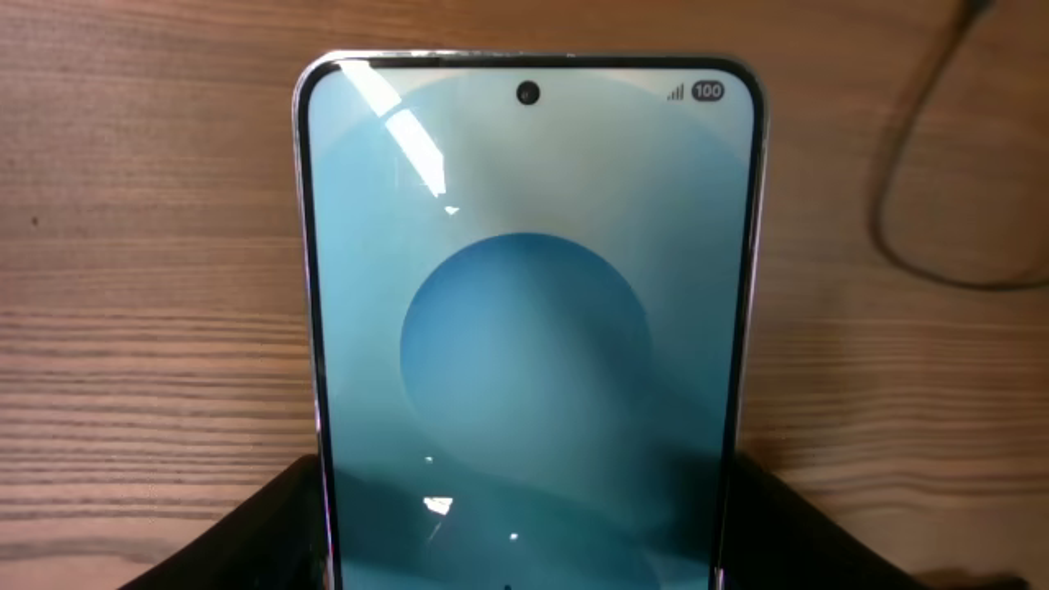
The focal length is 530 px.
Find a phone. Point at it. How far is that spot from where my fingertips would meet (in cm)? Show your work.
Where the fingertips would meet: at (520, 484), depth ≈ 9.5 cm
Phone: at (530, 186), depth ≈ 8.3 cm
Forward = object depth − fingertip depth = 8.3 − 9.5 = -1.2 cm
Right of the fingertips ≈ 0.2 cm
Down from the fingertips ≈ -5.1 cm
Total distance = √(forward² + right² + down²) = √((-1.2)² + 0.2² + (-5.1)²) = 5.2 cm
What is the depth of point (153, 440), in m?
0.250
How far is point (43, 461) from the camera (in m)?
0.241
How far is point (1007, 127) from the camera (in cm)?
32.7
